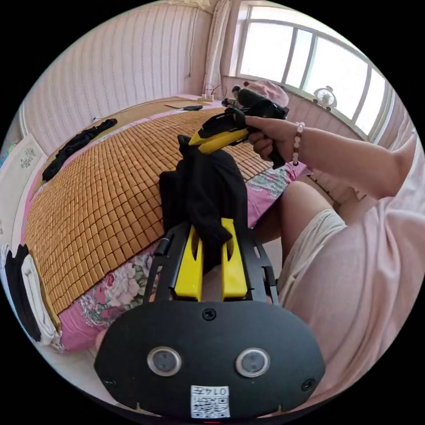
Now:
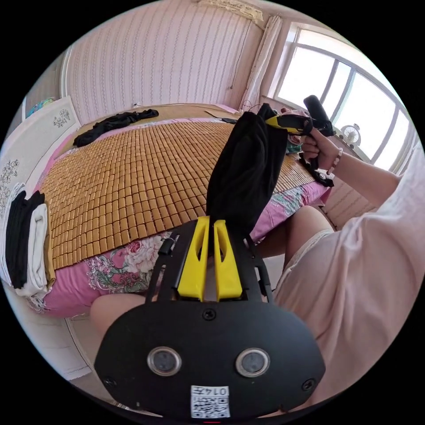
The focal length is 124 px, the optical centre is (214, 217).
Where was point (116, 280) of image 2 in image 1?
[105, 315]
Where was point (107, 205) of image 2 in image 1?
[77, 240]
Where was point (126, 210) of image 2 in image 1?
[94, 240]
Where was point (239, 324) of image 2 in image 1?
on the gripper
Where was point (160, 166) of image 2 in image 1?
[119, 180]
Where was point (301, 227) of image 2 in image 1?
[295, 209]
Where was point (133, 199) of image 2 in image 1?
[98, 226]
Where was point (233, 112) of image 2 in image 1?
[195, 98]
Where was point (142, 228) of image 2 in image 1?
[111, 258]
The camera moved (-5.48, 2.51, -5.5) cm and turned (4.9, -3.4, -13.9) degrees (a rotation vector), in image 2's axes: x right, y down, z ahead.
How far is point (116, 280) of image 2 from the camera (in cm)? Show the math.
Match in image 1: (105, 315)
Lens distortion: too large to triangulate
Depth: about 20.2 cm
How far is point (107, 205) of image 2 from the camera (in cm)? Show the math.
Match in image 1: (77, 240)
Lens distortion: too large to triangulate
Depth: about 27.7 cm
